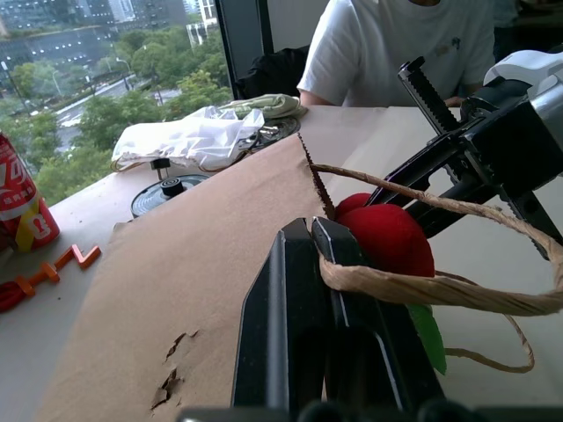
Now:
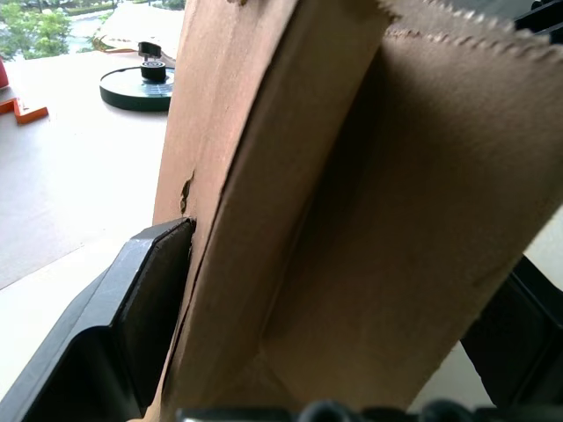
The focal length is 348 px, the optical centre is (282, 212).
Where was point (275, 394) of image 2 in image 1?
out of view
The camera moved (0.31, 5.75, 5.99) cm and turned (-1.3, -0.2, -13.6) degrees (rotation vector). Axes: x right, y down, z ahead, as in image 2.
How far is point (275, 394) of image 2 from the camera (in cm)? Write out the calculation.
In image 1: out of view, so can't triangulate
Estimated depth ≈ 9.0 cm
